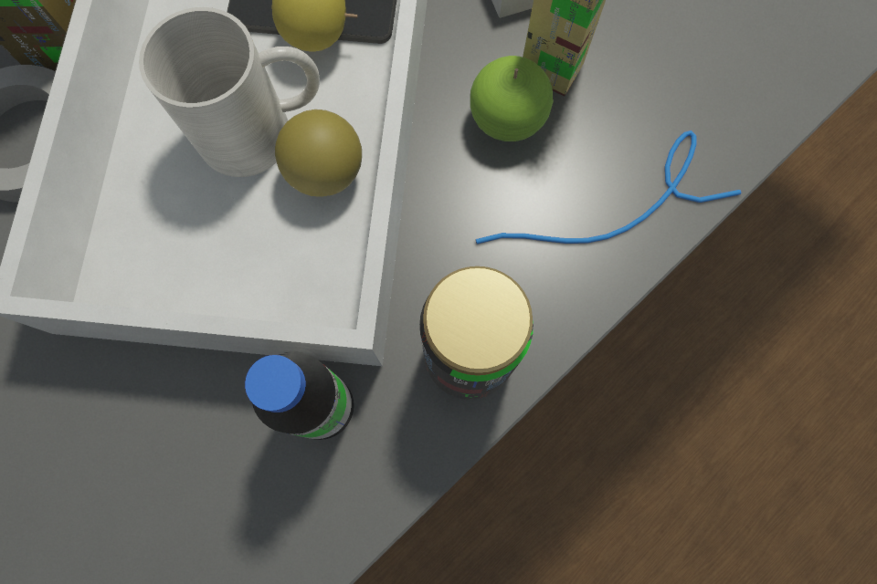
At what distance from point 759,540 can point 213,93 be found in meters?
1.32

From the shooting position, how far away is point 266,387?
35.2 centimetres

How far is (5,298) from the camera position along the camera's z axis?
0.44 metres

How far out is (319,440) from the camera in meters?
0.49

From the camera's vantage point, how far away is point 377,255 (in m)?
0.45

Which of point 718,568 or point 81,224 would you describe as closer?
point 81,224

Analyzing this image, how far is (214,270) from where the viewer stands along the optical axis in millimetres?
520

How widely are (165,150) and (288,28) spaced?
5.70 inches

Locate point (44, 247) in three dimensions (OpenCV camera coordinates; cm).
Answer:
(-28.5, -3.2, 47.2)

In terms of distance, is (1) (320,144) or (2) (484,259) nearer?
(1) (320,144)

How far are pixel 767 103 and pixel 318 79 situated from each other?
1.241ft

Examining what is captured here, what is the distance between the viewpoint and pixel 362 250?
52.3 centimetres

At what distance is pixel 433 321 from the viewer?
375mm

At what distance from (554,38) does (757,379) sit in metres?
1.14

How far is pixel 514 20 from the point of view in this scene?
581 millimetres

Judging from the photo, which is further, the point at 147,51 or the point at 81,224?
the point at 81,224

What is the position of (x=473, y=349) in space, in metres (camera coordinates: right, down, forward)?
(0.020, 0.032, 0.371)
